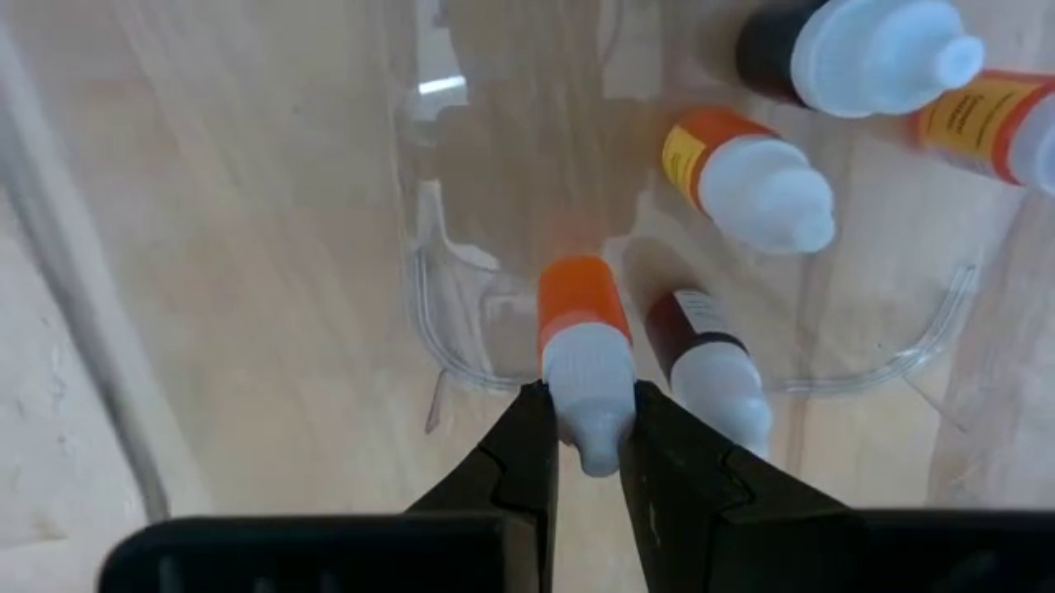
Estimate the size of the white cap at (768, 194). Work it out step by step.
Real size ≈ 2.2 cm
Edges: (699, 194), (831, 194)
Apparent size = 831 − 699 = 132 px
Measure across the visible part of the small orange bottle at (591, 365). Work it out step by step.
Real size ≈ 1.6 cm
Edges: (543, 372), (631, 360)
Apparent size = √((631 − 543)² + (372 − 360)²) = 89 px
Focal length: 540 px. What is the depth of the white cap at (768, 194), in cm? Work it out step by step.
Depth = focal length × real size / apparent size = 540 × 2.2 / 132 = 9.0 cm
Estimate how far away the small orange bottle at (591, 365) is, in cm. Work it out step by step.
Depth = focal length × real size / apparent size = 540 × 1.6 / 89 = 9.7 cm
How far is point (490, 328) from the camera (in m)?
0.15
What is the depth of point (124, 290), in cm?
13.7
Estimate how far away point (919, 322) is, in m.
0.15
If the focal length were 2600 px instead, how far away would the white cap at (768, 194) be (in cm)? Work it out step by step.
Depth = focal length × real size / apparent size = 2600 × 2.2 / 132 = 43.3 cm
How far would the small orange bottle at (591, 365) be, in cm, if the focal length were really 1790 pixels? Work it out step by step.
Depth = focal length × real size / apparent size = 1790 × 1.6 / 89 = 32.2 cm
